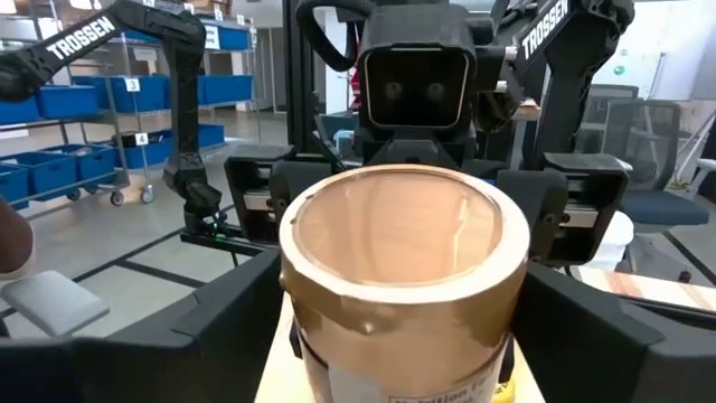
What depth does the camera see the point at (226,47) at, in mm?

4283 mm

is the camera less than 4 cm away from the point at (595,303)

no

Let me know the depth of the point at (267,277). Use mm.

89 mm

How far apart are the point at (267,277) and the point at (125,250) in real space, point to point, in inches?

112.9 in

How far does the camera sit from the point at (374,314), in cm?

6.8 cm

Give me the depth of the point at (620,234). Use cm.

137.8 cm

